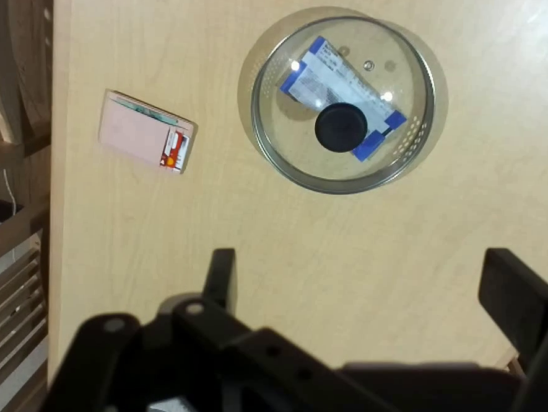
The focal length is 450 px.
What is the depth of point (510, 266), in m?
0.143
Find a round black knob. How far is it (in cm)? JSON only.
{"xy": [340, 123], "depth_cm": 46.7}
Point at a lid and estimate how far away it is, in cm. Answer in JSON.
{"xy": [343, 97], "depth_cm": 51.3}
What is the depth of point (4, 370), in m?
1.026
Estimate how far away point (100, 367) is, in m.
0.092
